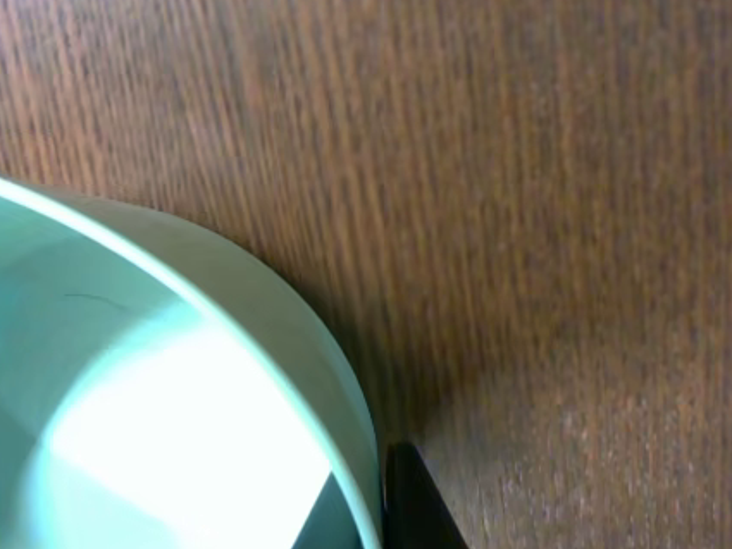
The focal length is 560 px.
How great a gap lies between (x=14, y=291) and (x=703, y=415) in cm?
13.2

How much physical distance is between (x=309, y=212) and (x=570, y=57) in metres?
0.050

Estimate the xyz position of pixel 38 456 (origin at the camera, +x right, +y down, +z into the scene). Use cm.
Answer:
(-7.0, 3.9, 12.2)

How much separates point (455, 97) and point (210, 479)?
3.50 inches

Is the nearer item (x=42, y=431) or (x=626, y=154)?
(x=626, y=154)

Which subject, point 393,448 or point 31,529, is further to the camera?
point 31,529

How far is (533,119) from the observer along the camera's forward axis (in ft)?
0.297

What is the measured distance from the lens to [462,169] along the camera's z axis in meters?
0.094

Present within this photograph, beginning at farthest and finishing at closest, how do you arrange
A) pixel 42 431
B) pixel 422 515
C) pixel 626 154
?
pixel 42 431 → pixel 626 154 → pixel 422 515

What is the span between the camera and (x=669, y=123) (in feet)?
0.286

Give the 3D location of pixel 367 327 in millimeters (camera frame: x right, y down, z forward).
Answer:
(0, 10, 104)

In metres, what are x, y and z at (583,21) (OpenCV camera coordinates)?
(0.034, -0.040, 0.086)

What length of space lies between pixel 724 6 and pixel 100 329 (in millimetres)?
122

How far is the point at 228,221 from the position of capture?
10.3 centimetres

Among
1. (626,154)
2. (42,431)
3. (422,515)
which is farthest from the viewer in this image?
(42,431)

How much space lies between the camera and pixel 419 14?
0.292 feet

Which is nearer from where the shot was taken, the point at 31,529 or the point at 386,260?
the point at 386,260

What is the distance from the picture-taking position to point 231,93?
0.318 feet

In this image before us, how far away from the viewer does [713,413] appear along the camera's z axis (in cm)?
9.8

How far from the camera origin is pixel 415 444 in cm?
10.8

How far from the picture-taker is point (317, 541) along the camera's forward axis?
0.206ft

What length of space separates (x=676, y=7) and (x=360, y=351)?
0.077 metres
